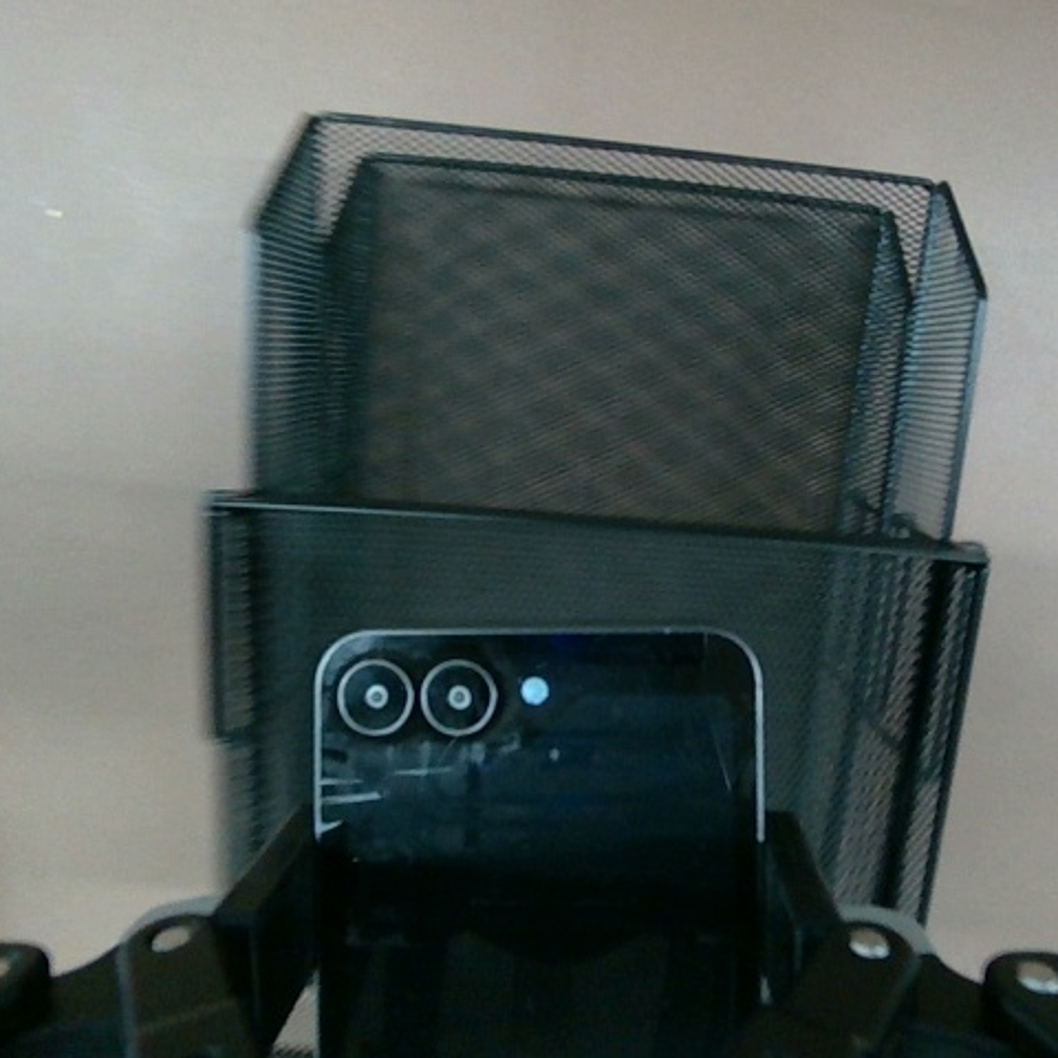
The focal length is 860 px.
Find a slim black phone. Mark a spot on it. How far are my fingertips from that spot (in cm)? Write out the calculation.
Where the fingertips would meet: pixel (553, 843), depth ≈ 16.4 cm
Slim black phone: pixel (538, 799), depth ≈ 13.9 cm
Forward = object depth - fingertip depth = 13.9 - 16.4 = -2.5 cm
Right of the fingertips ≈ -0.1 cm
Down from the fingertips ≈ -1.6 cm
Straight-line distance = sqrt(forward^2 + right^2 + down^2) = sqrt((-2.5)^2 + (-0.1)^2 + (-1.6)^2) = 3.0 cm
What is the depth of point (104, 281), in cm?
38.8
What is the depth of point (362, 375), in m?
0.400
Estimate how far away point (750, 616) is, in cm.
42.9
